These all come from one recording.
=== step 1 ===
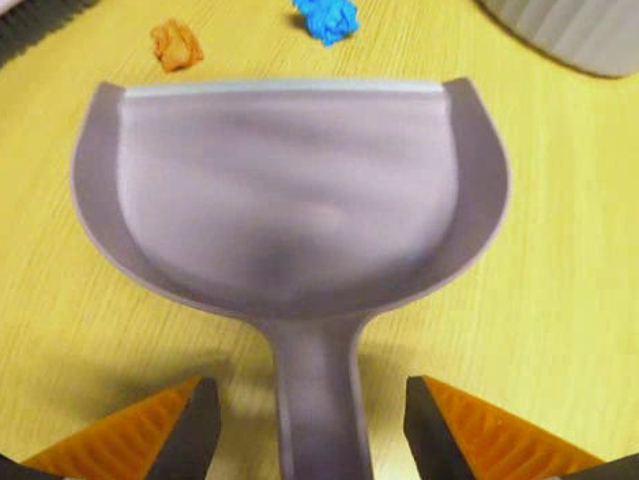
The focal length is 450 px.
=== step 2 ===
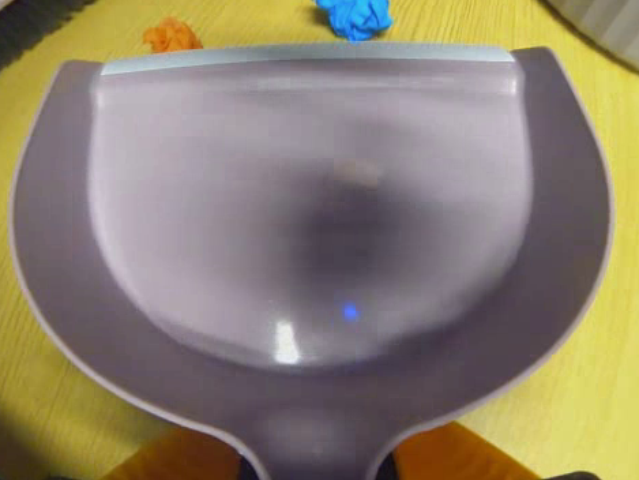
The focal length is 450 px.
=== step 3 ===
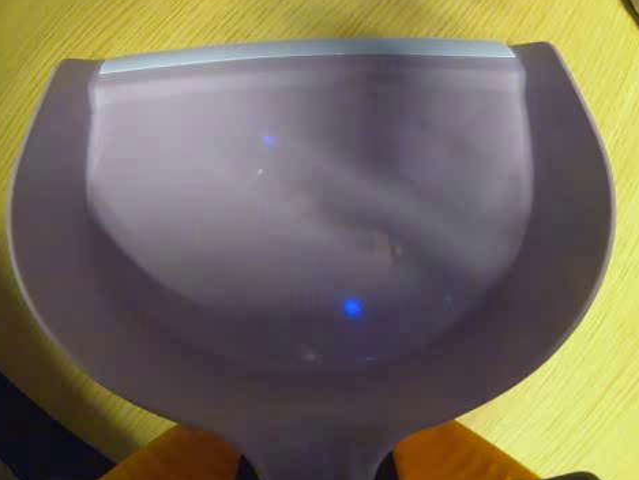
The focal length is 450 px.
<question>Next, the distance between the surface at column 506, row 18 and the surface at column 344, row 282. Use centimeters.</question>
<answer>16.5</answer>
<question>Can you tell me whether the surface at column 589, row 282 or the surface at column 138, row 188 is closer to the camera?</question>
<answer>surface at column 589, row 282</answer>
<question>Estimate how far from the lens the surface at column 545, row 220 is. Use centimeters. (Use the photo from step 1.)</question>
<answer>22.9</answer>
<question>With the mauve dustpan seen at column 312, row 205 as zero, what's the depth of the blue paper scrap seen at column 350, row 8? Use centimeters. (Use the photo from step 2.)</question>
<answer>3.9</answer>
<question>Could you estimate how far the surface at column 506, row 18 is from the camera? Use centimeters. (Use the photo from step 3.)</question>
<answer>17.6</answer>
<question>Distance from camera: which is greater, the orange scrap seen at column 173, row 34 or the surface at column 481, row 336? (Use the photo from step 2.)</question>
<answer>orange scrap seen at column 173, row 34</answer>
